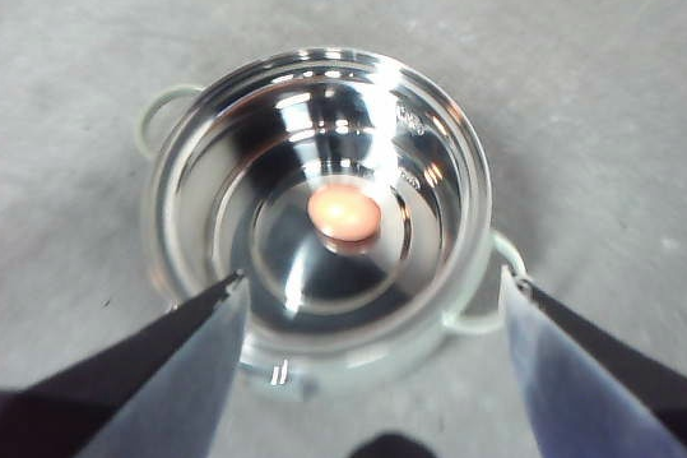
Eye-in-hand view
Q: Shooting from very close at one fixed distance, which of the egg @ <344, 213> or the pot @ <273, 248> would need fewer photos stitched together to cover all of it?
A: the egg
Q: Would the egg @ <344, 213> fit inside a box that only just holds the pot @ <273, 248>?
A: yes
